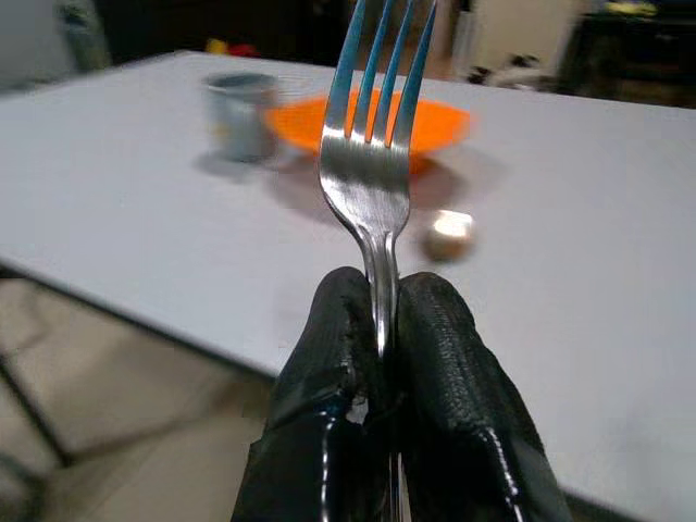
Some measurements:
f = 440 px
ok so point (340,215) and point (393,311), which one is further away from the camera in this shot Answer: point (340,215)
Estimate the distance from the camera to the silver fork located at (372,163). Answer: around 12.0 cm
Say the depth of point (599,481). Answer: around 20.3 cm
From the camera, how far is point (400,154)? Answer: around 12.2 cm
